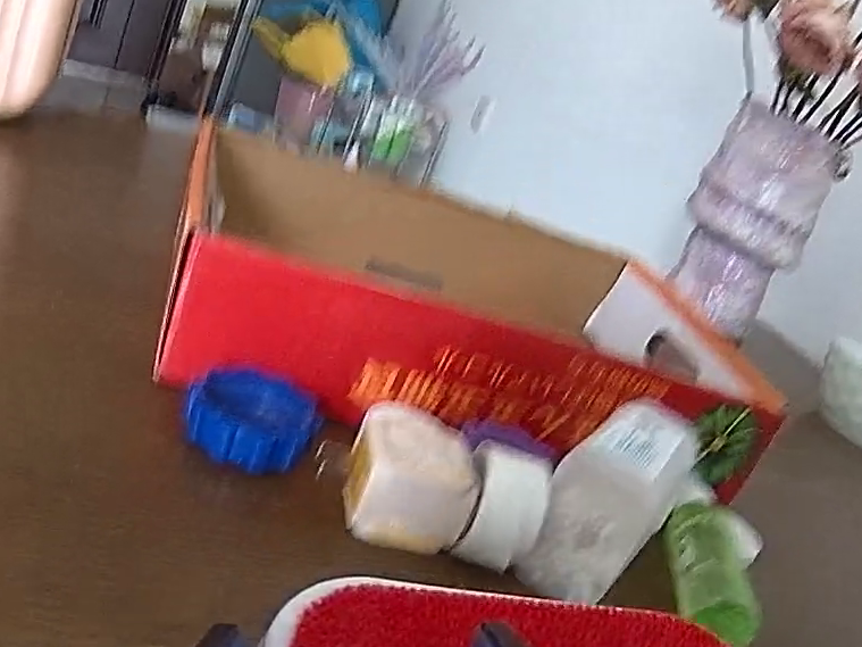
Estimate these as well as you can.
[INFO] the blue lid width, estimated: 0.052 m
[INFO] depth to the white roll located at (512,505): 0.310 m
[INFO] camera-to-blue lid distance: 0.336 m
